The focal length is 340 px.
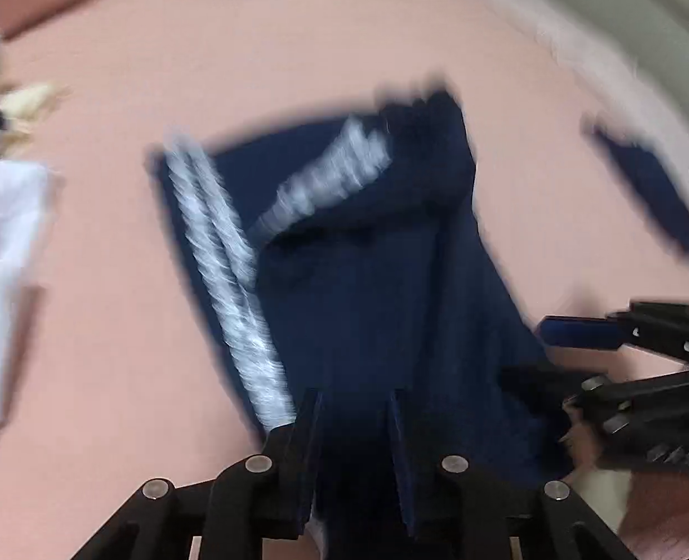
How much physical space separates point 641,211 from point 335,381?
1.516 ft

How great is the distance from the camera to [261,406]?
0.15 meters

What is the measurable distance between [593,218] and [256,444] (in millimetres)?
356

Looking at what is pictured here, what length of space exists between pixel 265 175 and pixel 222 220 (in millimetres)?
39

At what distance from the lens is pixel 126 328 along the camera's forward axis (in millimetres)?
160

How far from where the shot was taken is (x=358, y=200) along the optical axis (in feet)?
0.64

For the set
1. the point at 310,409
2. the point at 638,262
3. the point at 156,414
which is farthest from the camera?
the point at 638,262

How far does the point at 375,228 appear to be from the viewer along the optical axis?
0.635 ft

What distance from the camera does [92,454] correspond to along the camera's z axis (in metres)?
0.13

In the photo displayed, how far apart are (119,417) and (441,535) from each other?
161 mm

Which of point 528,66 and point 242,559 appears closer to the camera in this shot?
point 242,559

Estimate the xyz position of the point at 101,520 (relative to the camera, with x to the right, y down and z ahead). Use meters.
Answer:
(-0.130, 0.121, 0.111)

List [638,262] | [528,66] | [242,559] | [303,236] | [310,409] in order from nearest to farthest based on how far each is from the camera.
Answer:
1. [242,559]
2. [310,409]
3. [303,236]
4. [638,262]
5. [528,66]

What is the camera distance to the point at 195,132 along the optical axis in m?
0.23

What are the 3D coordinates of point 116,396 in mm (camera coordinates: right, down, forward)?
(-120, 58, 144)

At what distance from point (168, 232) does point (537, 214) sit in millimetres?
281

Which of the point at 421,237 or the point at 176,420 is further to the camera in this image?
the point at 421,237

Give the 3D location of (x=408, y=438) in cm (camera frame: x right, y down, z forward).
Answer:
(1.7, 4.3, 8.5)

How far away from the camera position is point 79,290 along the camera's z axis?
0.16 meters

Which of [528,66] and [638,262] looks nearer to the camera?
[638,262]

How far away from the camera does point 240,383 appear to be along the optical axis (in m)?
0.16

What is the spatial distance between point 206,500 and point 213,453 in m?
0.09

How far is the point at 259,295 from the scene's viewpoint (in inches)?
6.74
